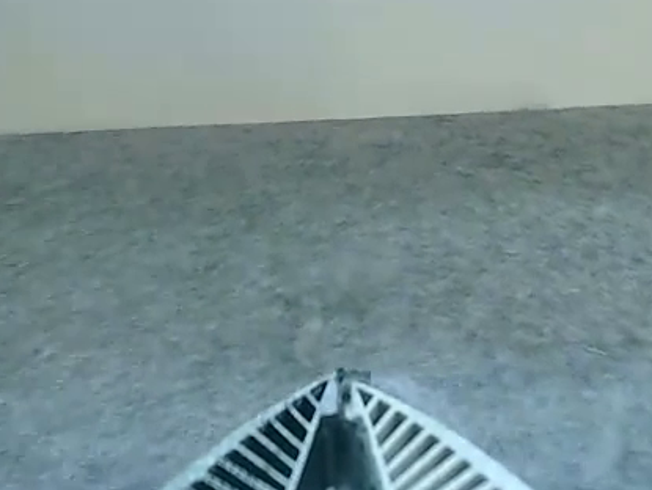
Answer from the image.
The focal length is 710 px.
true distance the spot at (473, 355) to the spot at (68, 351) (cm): 18.0
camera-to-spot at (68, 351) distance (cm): 32.6
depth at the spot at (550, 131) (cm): 42.5
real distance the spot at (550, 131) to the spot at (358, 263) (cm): 16.3
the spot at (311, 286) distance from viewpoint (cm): 33.7
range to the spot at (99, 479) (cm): 26.5
